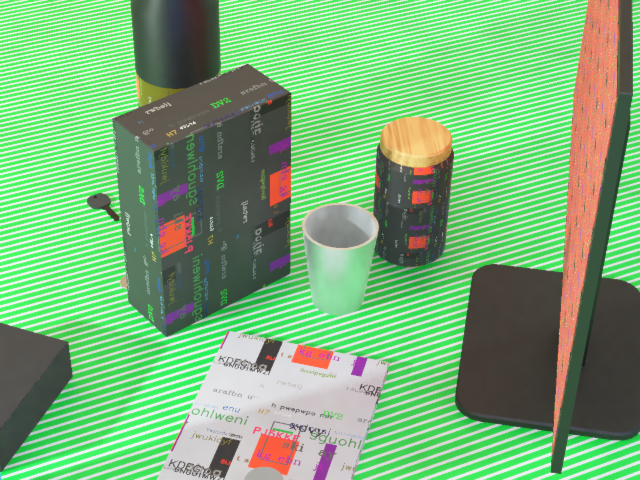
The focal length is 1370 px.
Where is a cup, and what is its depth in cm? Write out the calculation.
Position in the image: (339, 267)
Endpoints: (340, 203), (340, 314)
Size in the image = 314 − 203 = 111 px
True size ≈ 10.9 cm
Depth = focal length × true size ÷ size in the image = 1370 × 10.9 ÷ 111 = 134.5 cm
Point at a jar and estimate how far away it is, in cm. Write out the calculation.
Position in the image: (412, 191)
Endpoints: (408, 266), (417, 117)
Size in the image = √((417 − 408)² + (266 − 117)²) = 149 px
True size ≈ 15.3 cm
Depth = focal length × true size ÷ size in the image = 1370 × 15.3 ÷ 149 = 140.7 cm
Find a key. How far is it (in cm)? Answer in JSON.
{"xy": [103, 204], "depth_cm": 147.8}
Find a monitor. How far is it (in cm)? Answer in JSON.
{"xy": [530, 297], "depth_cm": 136.0}
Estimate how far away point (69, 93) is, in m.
1.655
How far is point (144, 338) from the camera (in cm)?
131.7
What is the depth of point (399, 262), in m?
1.399
